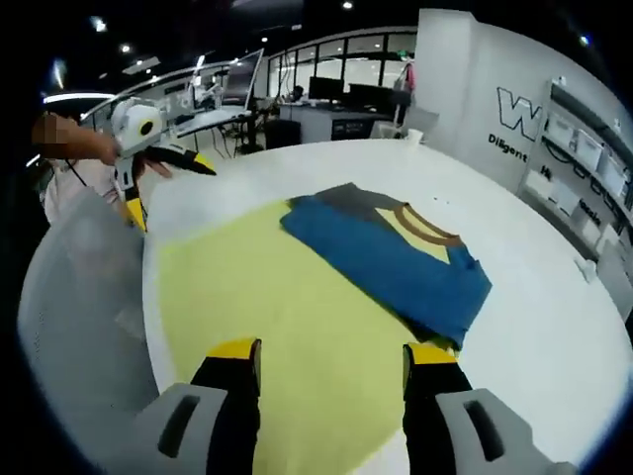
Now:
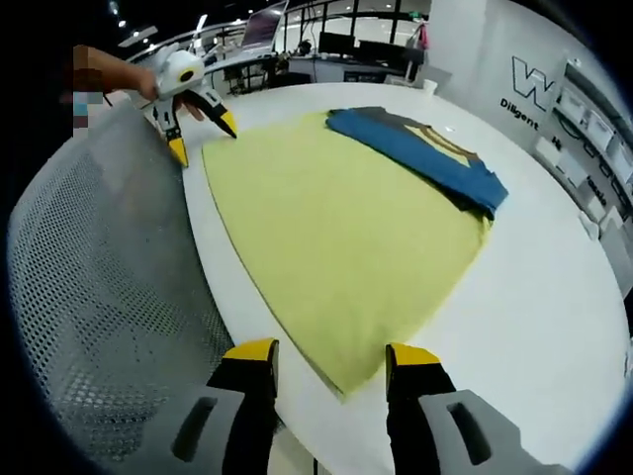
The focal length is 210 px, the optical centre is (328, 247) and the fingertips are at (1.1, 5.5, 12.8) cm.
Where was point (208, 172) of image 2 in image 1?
[159, 283]
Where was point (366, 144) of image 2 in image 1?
[321, 256]
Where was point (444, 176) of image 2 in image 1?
[410, 296]
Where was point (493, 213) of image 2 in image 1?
[461, 340]
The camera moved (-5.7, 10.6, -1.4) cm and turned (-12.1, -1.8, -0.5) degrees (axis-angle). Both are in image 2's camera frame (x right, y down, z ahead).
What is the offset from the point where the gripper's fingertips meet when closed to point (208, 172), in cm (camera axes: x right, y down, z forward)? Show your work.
In image 1: (159, 283)
Lens distortion: too large to triangulate
Estimated depth ≈ 22.5 cm
Right of the camera ≈ -15.5 cm
Down from the camera ≈ -9.6 cm
Offset = (right, down, depth) - fingertips = (-15.5, -9.6, 22.5) - (1.1, 5.5, 12.8) = (-16.6, -15.1, 9.7) cm
If I closed now, would that point be between the fingertips? no
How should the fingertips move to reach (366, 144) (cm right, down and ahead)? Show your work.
In image 1: (321, 256)
Lens distortion: too large to triangulate
Estimated depth ≈ 28.1 cm
Right of the camera ≈ 5.6 cm
Down from the camera ≈ -15.1 cm
Offset = (right, down, depth) - fingertips = (5.6, -15.1, 28.1) - (1.1, 5.5, 12.8) = (4.5, -20.6, 15.3) cm
If I closed now, would that point be between the fingertips? no
